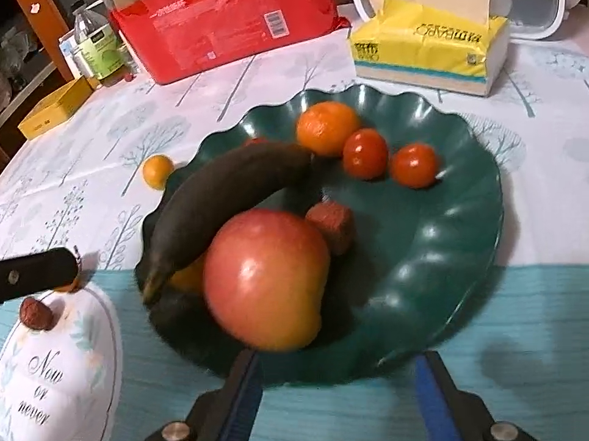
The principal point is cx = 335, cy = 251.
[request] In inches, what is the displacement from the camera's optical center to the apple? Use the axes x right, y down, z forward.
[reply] (-1.1, 0.0, 6.0)
